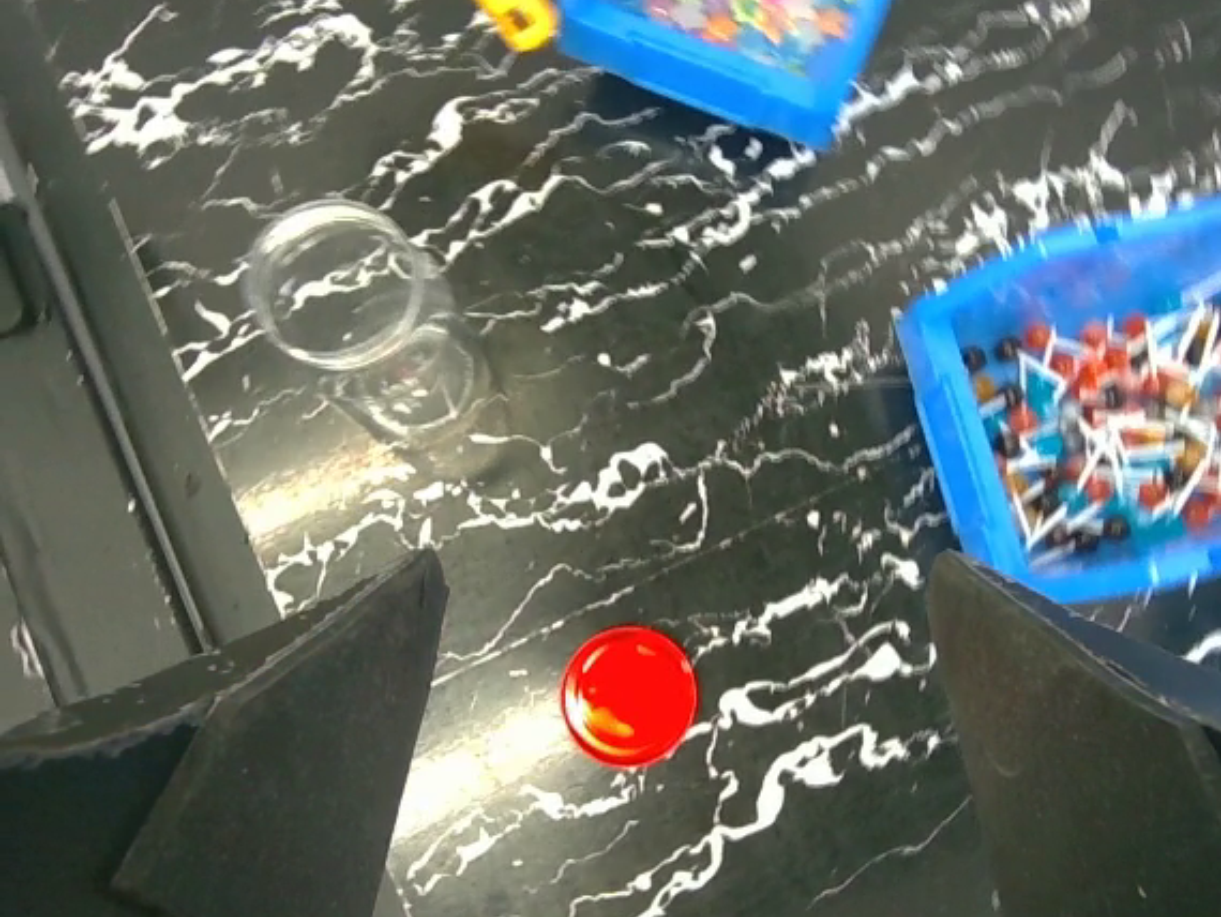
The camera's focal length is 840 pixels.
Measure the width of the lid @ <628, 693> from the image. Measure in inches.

2.6 in

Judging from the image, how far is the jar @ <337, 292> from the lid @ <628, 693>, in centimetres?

22.3 cm

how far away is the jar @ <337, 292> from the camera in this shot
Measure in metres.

0.349 m

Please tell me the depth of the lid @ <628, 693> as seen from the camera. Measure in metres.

0.403 m

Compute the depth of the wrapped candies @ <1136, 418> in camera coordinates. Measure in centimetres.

43.6 cm

